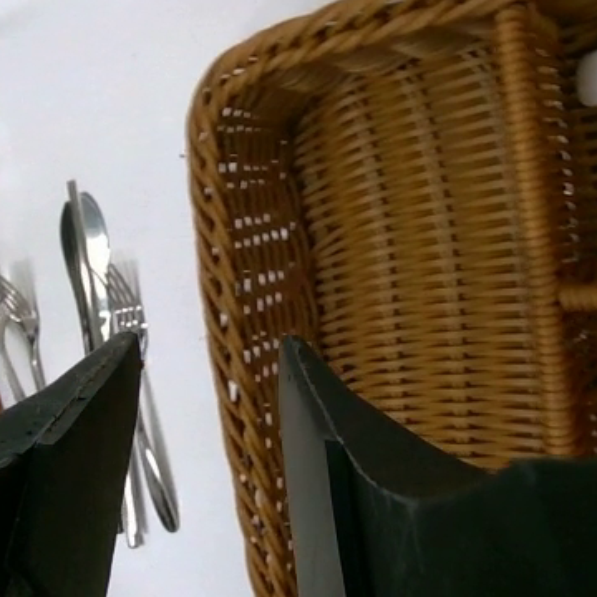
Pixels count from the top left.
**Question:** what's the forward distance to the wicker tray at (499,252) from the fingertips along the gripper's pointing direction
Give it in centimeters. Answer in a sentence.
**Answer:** Depth-wise, along the approach, the wicker tray at (499,252) lies in front of the fingers by 8.3cm.

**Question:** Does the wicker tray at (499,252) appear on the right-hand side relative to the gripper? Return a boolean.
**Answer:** true

